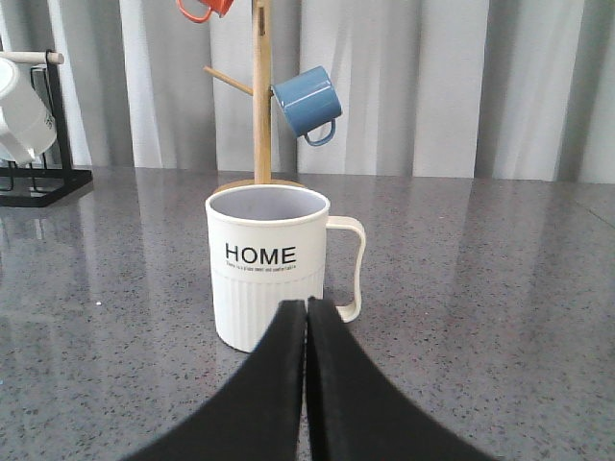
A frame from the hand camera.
what is distance between the spot at pixel 475,93 and the spot at pixel 90,23
[a] 1201 mm
[b] 587 mm
b

Let me know whether the spot at pixel 214,260 is farther from the camera than 700 mm.
[a] No
[b] Yes
a

Report the depth value at the spot at pixel 90,23.
[a] 297 mm
[b] 721 mm
[c] 463 mm
b

The spot at pixel 431,68 is how far from the camera?
[a] 1388 mm
[b] 708 mm
b

depth from camera for the spot at pixel 475,93
[a] 1429 mm
[b] 709 mm
b

is the camera less than 300 mm away from the spot at pixel 293,175
[a] No
[b] Yes
a

Is the spot at pixel 228,205 nearer the camera than the spot at pixel 434,112, or is it the reverse?
[a] the spot at pixel 434,112
[b] the spot at pixel 228,205
b

